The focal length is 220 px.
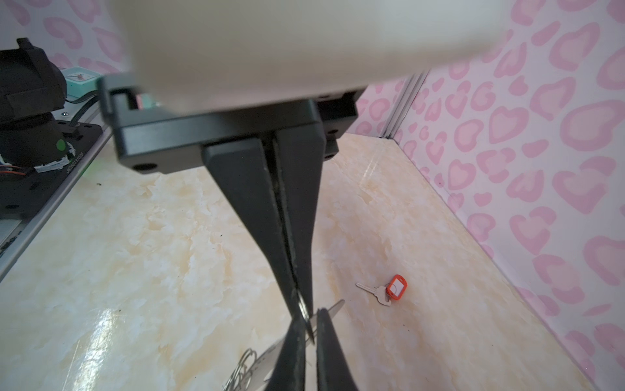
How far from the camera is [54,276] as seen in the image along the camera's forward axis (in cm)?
23.2

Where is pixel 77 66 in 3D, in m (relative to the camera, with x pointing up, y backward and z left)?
(0.284, -0.510, 0.544)

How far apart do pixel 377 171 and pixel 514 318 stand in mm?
354

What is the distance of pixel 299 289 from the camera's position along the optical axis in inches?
3.78

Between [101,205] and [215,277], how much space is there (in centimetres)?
19.0

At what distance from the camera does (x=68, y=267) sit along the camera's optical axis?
241 millimetres

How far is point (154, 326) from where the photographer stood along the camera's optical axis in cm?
22.5

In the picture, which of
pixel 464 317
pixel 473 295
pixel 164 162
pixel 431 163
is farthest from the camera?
pixel 431 163

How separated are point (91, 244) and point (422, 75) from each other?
0.811m

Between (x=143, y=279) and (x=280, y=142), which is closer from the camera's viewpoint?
(x=280, y=142)

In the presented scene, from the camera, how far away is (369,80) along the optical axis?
2.11 inches

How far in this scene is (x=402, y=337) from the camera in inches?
11.16

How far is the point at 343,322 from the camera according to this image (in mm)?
277

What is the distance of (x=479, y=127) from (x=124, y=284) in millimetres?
693

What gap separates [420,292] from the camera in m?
0.338

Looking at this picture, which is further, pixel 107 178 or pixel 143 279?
pixel 107 178

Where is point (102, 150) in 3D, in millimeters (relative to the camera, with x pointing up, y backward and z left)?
(72, -369, 352)

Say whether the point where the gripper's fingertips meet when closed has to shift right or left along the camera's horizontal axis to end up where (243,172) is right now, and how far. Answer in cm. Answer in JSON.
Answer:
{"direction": "left", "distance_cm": 2.3}

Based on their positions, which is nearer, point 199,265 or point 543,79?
point 199,265

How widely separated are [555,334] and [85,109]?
885mm

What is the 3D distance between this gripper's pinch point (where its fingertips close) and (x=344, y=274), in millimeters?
243

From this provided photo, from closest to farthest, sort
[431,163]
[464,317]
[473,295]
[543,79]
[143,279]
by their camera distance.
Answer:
[143,279] → [464,317] → [473,295] → [543,79] → [431,163]

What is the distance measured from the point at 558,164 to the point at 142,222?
66.7cm

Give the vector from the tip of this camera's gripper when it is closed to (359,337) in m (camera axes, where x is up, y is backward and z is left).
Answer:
(-0.112, -0.175, -0.062)

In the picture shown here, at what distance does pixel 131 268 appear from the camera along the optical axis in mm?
257

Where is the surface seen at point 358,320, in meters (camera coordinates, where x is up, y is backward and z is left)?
(-0.151, -0.284, -0.062)

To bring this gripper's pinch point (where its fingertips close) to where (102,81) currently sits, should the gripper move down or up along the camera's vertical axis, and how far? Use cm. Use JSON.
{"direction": "up", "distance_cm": 8.5}
